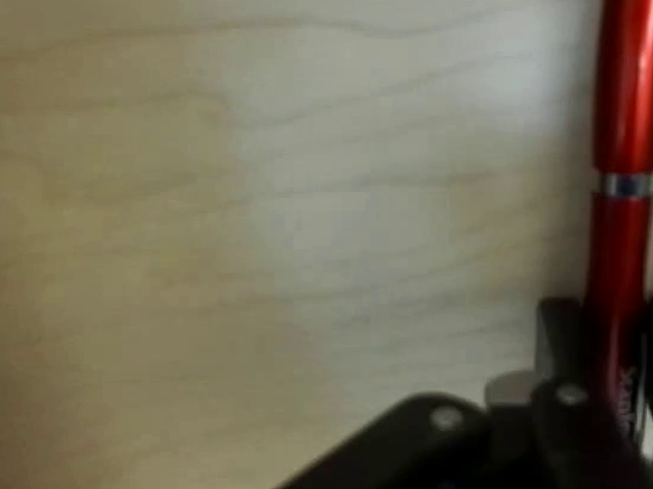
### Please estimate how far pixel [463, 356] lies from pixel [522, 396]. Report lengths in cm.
3.0

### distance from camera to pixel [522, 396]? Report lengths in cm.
15.2

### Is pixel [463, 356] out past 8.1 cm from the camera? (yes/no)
Yes.

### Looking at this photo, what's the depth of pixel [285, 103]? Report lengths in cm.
17.3

